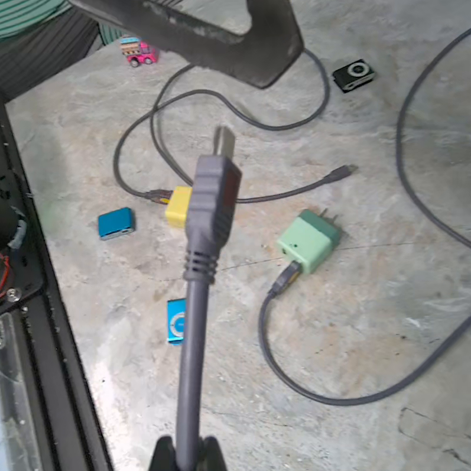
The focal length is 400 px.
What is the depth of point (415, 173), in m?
0.41
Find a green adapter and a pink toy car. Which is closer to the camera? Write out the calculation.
Green adapter: at (308, 241), depth ≈ 37.4 cm
Pink toy car: at (135, 56), depth ≈ 61.8 cm
Comparison: 37.4 < 61.8
Closer: green adapter
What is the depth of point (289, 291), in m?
0.38
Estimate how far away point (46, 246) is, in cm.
49.2
